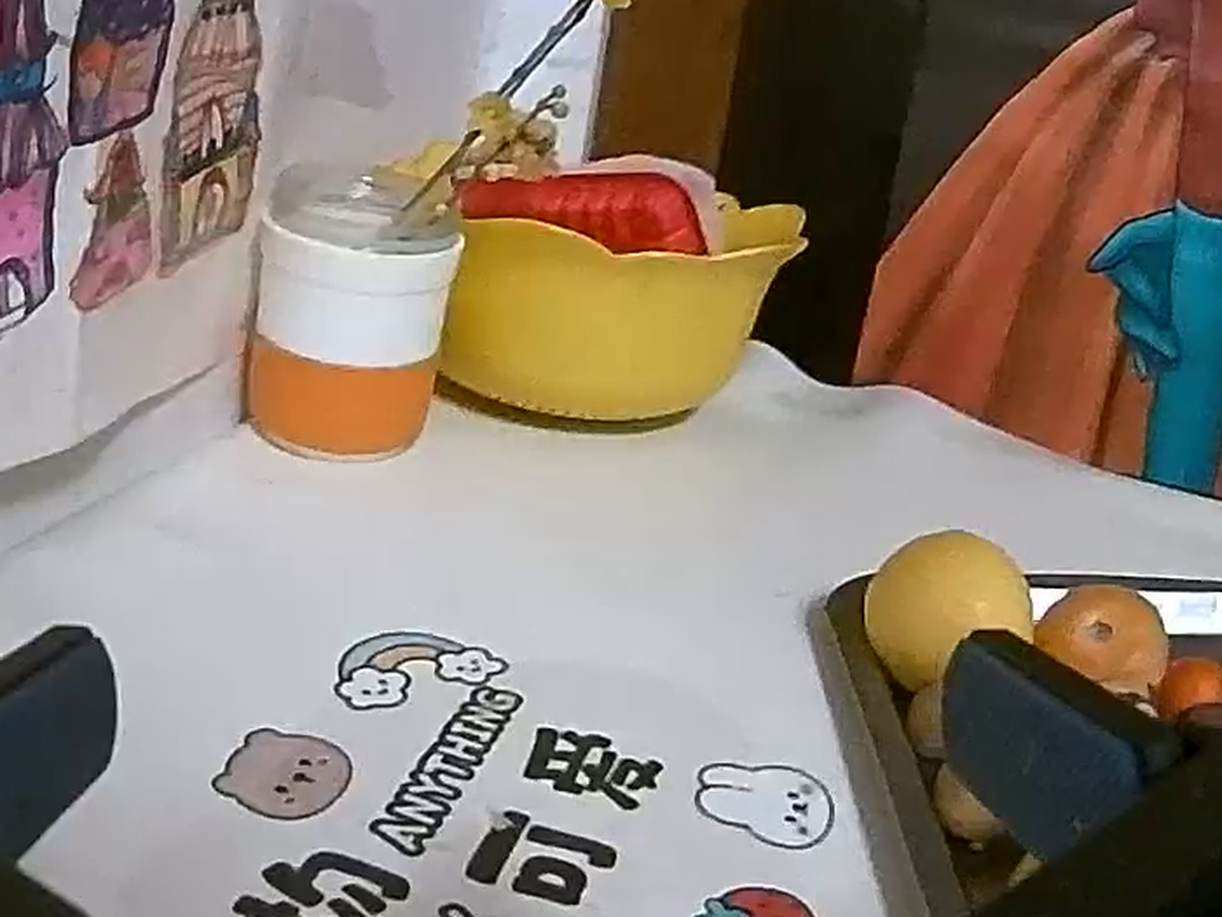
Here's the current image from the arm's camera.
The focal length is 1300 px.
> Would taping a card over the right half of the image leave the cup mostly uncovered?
yes
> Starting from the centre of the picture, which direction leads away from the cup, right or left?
right
